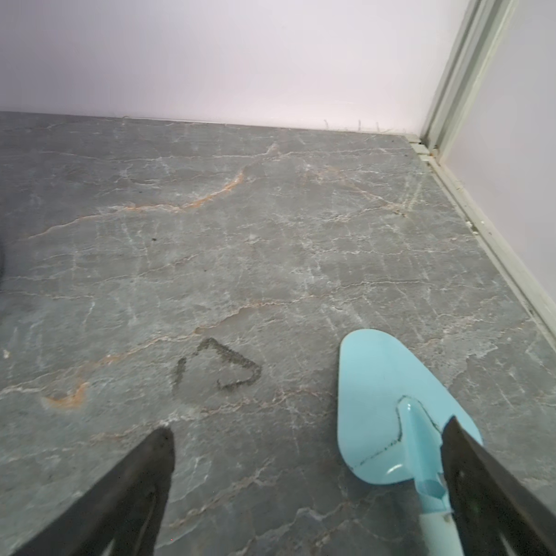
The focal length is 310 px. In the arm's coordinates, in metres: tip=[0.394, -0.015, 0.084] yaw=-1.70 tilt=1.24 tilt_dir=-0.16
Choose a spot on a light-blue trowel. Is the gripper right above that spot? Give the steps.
Light-blue trowel: pixel (382, 394)
Spot straight below the gripper: (289, 498)
Error right in the image ≈ 0.046 m
Error up in the image ≈ 0.040 m
Image right, in the arm's axes = (cos(yaw), sin(yaw)) = (cos(-1.70), sin(-1.70)) = (-0.129, -0.992)
Image up, in the arm's axes = (-sin(yaw), cos(yaw)) = (0.992, -0.129)
Move = error right * image right + error up * image up = 0.046 * (-0.129, -0.992) + 0.040 * (0.992, -0.129) = (0.034, -0.051) m
Goal = tip + move = (0.394, -0.015) + (0.034, -0.051) = (0.428, -0.066) m
Length of the move = sqrt(0.034^2 + (-0.051)^2) = 0.061 m
Lined up (within 0.02 m)? 0.061 >= 0.02, so no
